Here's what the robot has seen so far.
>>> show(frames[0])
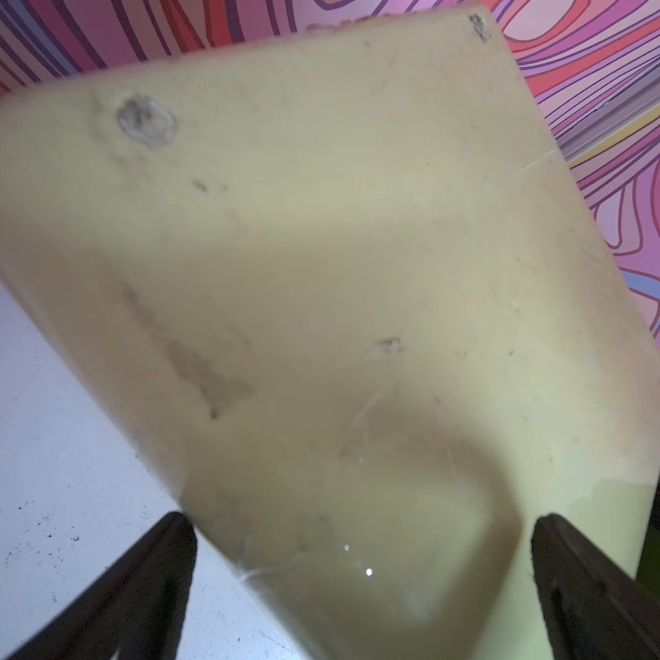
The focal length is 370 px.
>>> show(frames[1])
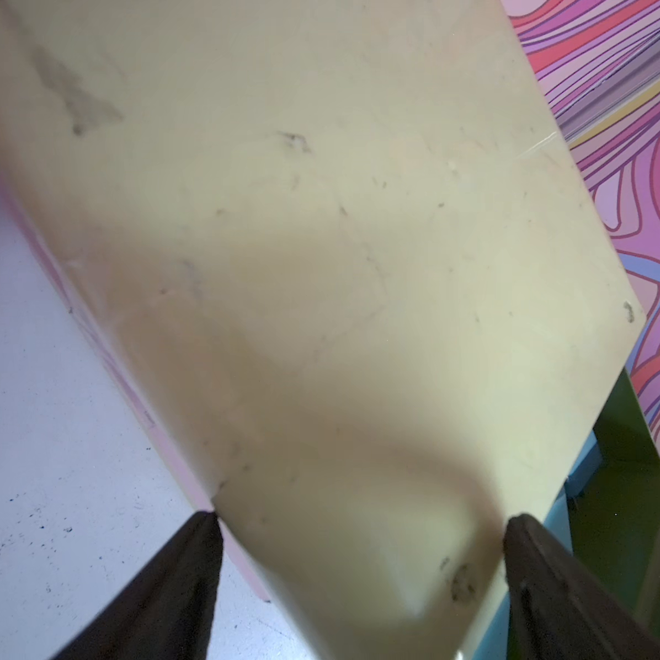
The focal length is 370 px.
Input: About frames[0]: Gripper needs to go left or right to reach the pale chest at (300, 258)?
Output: left
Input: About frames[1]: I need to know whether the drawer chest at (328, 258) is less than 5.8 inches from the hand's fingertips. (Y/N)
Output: Y.
